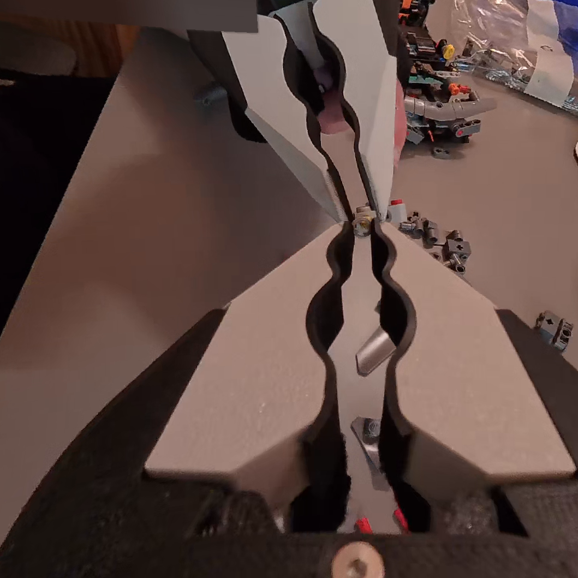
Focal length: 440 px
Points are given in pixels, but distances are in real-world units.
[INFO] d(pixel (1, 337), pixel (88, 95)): 35.4 centimeters
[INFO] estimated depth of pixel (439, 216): 30.1 centimeters
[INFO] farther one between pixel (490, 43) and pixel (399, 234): Pixel (490, 43)
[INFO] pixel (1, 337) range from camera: 23.1 centimeters
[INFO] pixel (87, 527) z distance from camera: 6.4 centimeters
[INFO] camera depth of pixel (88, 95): 49.4 centimeters
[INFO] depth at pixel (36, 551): 6.3 centimeters
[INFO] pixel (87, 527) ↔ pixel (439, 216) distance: 28.6 centimeters
